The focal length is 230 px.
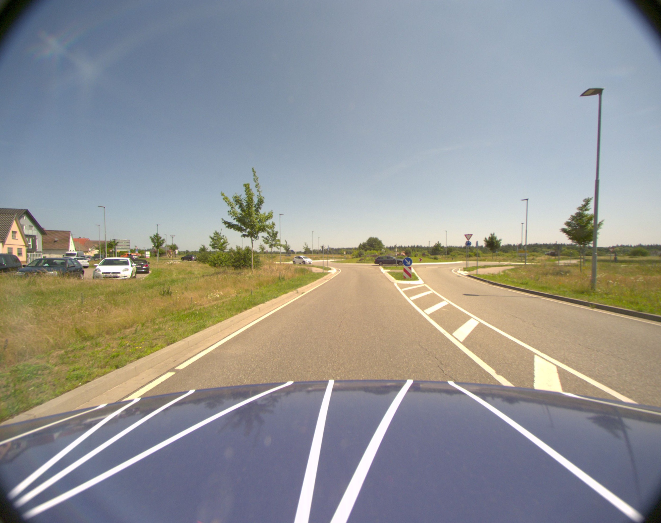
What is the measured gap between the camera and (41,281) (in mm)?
11456

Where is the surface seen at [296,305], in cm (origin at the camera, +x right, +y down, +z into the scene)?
(-130, 153, 861)

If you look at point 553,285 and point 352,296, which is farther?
point 553,285

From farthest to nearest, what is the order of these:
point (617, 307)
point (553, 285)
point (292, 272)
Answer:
1. point (292, 272)
2. point (553, 285)
3. point (617, 307)

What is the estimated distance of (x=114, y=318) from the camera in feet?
17.5

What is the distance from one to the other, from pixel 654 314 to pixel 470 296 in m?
4.91

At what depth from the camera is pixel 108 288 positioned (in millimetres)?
10473

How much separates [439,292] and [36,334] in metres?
12.7

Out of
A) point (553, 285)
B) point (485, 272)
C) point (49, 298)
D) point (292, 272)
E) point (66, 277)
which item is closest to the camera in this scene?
point (49, 298)

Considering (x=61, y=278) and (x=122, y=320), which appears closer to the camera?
(x=122, y=320)

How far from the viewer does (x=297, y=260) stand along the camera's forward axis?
44.3 m

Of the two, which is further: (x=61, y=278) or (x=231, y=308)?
(x=61, y=278)

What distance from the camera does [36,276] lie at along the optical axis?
9808 millimetres

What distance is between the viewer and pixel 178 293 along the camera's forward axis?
9193 millimetres

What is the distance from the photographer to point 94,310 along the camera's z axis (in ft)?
20.0

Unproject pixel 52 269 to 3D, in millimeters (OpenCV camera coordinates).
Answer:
(-14803, 288, 12320)

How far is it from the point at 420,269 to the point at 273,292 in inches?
805

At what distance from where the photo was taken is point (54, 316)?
5.50m

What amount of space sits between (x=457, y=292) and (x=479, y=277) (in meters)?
7.91

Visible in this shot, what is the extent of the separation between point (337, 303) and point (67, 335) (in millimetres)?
6915

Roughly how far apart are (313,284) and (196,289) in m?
6.65

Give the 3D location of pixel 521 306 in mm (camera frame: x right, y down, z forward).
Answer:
(6955, 1534, 8496)

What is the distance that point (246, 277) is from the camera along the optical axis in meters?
14.1
